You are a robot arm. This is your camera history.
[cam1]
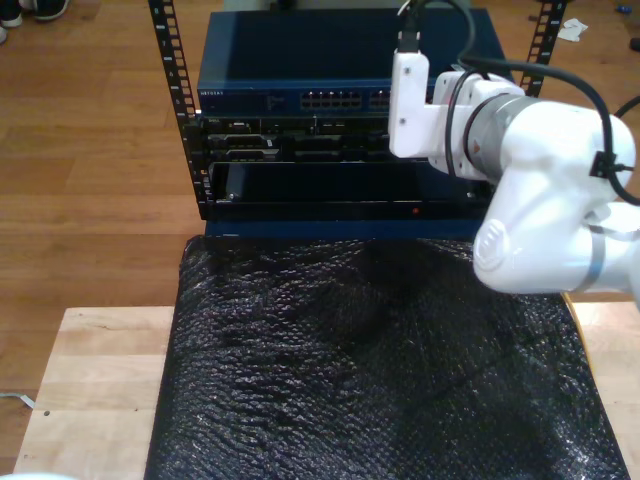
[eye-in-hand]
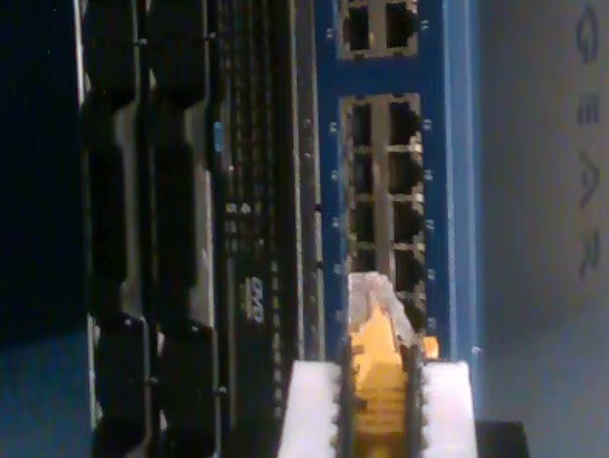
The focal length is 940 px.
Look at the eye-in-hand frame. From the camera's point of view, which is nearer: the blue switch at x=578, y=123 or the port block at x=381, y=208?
The port block
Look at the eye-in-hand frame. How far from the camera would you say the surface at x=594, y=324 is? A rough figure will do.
368 mm
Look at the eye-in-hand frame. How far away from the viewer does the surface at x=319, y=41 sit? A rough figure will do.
276 mm
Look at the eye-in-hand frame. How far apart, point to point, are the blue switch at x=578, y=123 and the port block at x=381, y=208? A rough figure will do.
113 mm
